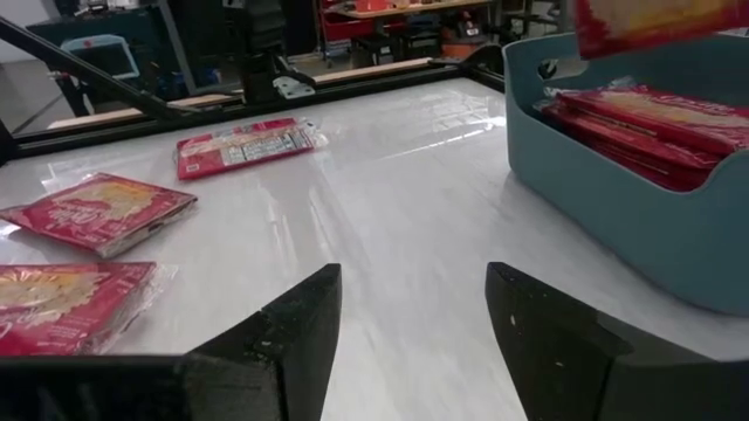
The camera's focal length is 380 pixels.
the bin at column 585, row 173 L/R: right
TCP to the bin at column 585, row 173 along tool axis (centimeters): 17.2
